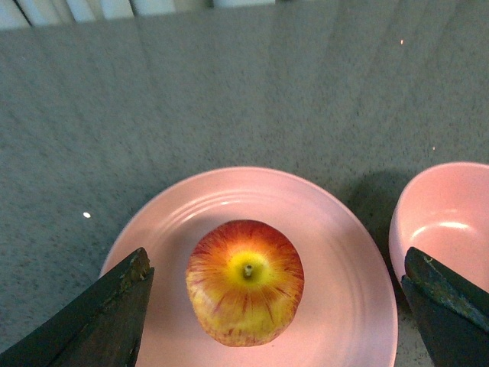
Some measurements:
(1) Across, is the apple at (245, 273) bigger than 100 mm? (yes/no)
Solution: no
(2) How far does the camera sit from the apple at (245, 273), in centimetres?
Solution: 17 cm
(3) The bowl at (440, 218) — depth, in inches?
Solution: 10 in
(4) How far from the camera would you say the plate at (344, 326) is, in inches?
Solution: 8 in
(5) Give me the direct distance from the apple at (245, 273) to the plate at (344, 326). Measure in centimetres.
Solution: 9 cm
